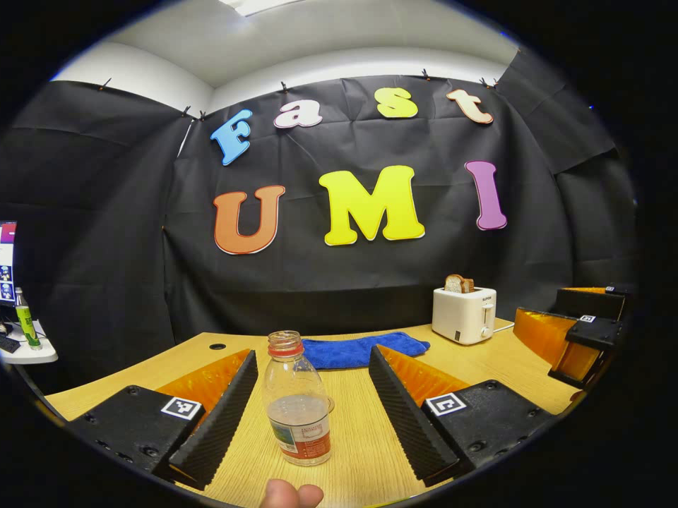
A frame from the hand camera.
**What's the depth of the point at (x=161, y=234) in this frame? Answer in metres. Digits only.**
0.723

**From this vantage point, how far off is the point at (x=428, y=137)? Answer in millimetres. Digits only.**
769

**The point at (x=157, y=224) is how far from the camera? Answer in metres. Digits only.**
0.707

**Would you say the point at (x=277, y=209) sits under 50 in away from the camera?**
Yes.

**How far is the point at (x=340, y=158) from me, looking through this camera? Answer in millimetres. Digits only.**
759

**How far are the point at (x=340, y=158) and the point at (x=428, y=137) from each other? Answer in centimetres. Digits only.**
40.0

